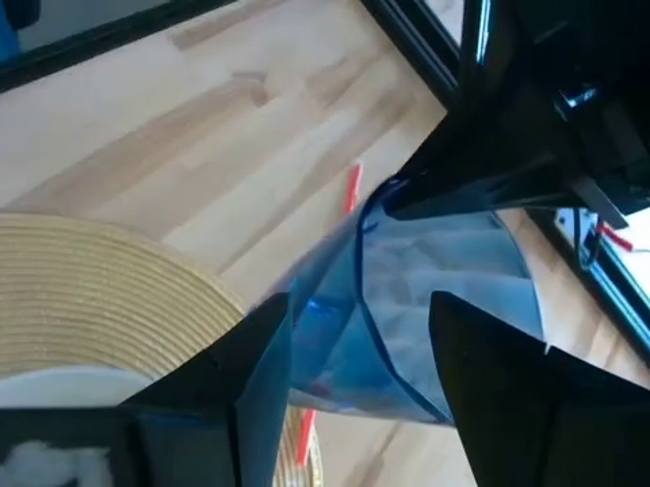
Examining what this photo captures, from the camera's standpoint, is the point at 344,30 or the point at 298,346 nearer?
the point at 298,346

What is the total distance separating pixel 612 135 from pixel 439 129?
0.190 feet

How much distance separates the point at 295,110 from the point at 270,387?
363mm

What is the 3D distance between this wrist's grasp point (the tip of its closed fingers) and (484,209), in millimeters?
74

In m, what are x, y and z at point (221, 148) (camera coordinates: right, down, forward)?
(-0.084, -0.078, 0.361)

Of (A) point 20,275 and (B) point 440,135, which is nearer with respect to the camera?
(B) point 440,135

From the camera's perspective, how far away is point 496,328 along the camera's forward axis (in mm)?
84

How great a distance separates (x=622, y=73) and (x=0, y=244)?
31.6 cm

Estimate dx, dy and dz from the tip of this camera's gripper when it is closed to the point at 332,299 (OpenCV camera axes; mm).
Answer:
(-9, 0, 34)

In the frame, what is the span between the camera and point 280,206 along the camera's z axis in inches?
14.63

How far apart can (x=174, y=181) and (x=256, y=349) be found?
0.934ft

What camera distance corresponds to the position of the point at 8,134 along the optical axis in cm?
28.8

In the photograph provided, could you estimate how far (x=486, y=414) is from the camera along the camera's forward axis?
0.079 meters

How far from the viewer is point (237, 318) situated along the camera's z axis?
1.062 feet

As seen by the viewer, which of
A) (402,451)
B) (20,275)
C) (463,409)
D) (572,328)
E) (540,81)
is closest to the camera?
(463,409)

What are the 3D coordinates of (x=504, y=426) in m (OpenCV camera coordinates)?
(0.030, 0.031, 0.074)

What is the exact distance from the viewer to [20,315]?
0.261m

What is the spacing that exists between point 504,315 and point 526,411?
10.6 cm

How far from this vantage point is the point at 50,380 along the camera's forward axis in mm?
209

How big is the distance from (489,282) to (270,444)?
11.9 centimetres

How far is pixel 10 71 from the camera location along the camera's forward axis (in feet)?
0.981

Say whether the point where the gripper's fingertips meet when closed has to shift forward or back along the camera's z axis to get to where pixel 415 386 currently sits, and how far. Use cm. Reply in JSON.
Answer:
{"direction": "forward", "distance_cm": 2.6}

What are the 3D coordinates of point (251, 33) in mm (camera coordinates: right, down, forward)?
(-69, -197, 410)

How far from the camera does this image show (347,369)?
0.456 ft

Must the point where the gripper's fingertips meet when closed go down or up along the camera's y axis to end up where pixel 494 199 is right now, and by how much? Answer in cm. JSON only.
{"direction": "up", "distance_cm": 3.3}

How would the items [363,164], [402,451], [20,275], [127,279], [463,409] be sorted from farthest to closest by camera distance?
[363,164] > [402,451] > [127,279] > [20,275] > [463,409]

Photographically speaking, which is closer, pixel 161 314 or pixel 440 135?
pixel 440 135
